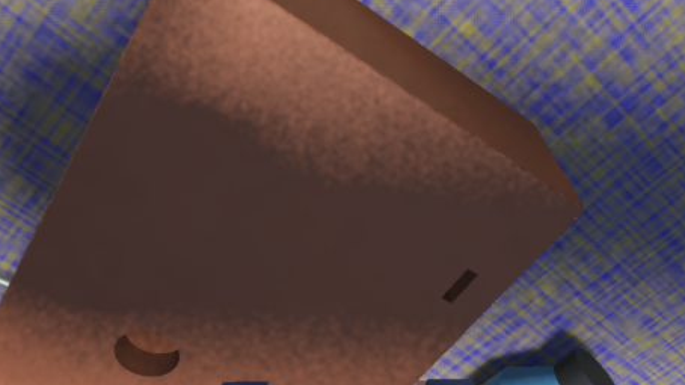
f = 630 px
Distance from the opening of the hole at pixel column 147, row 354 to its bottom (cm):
1.2
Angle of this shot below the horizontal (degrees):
61
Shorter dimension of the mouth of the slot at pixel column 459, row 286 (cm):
0.4
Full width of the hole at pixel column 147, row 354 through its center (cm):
2.2
